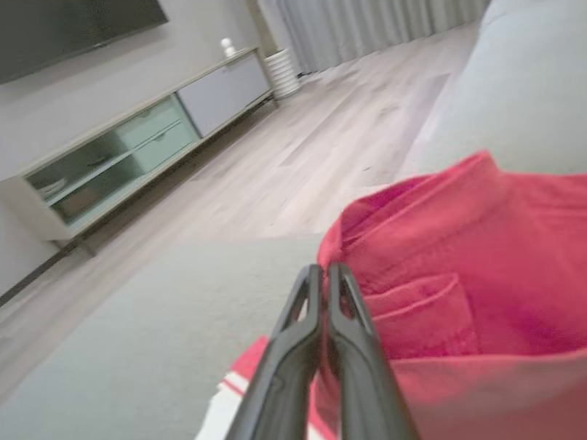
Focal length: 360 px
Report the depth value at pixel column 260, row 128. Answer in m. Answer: 2.72
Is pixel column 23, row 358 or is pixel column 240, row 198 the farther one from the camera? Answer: pixel column 240, row 198
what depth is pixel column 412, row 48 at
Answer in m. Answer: 2.92
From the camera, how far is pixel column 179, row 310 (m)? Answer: 0.43
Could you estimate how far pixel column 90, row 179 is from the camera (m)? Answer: 1.93
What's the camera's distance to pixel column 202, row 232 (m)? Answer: 1.58
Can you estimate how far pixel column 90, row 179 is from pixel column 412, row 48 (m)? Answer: 2.53
